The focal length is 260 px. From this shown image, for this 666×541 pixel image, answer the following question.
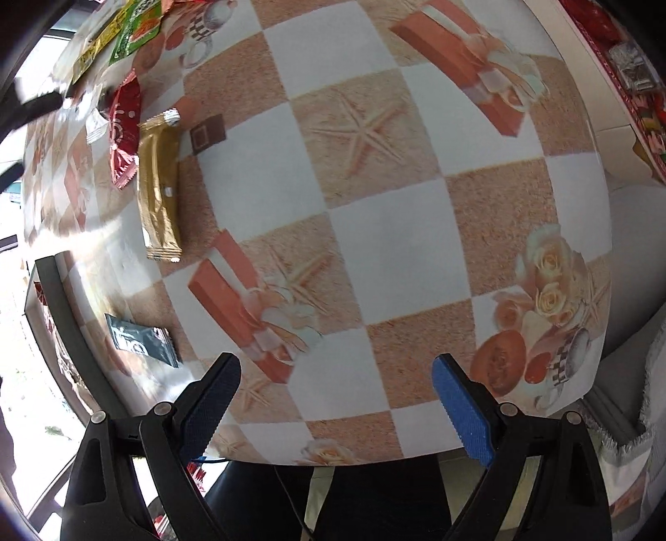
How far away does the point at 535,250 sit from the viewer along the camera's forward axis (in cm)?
11.1

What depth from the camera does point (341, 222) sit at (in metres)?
0.128

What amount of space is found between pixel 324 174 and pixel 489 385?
0.542 ft

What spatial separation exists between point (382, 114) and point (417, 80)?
30mm

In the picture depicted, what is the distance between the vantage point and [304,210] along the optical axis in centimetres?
12.9

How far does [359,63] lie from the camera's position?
99 mm

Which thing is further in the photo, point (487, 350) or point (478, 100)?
point (487, 350)

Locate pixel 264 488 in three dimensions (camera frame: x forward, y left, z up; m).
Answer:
(0.276, 0.104, -0.298)

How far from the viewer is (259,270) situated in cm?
14.2

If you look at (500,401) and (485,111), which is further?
(500,401)

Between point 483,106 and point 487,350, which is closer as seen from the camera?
point 483,106

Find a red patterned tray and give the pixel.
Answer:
(624,91)

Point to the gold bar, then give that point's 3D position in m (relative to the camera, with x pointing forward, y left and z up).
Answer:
(160,192), at (0.121, 0.105, 0.055)

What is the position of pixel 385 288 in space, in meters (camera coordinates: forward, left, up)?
(0.135, -0.027, -0.002)

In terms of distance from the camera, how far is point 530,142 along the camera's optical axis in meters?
0.094

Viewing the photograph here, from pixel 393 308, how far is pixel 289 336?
6.4cm

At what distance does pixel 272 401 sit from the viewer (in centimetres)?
17.1

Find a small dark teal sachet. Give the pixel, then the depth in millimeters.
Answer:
(141,339), 160 millimeters

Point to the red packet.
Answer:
(123, 133)

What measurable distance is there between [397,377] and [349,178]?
0.119 meters

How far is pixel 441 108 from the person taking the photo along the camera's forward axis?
101mm
